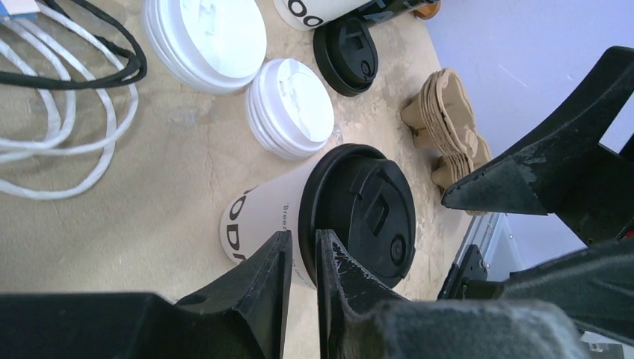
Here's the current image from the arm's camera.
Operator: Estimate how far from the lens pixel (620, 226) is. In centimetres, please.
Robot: 16.9 centimetres
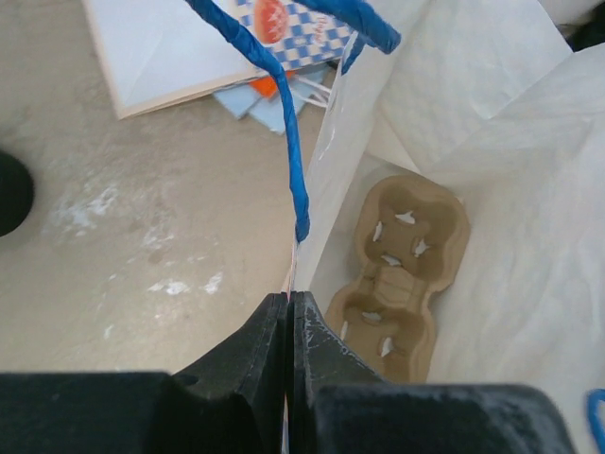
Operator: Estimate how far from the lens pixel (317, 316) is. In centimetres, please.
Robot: 11.3 centimetres
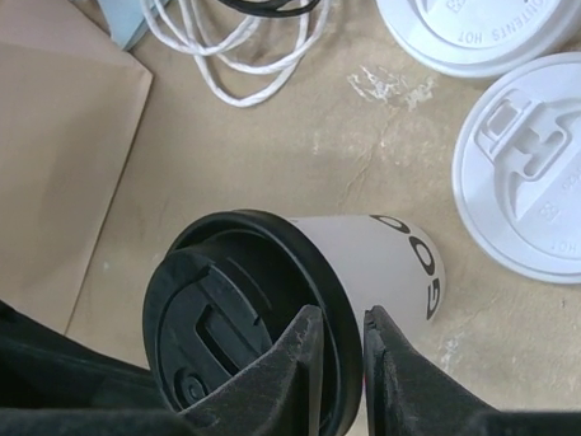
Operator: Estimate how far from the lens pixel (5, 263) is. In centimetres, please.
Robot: 37.2 centimetres
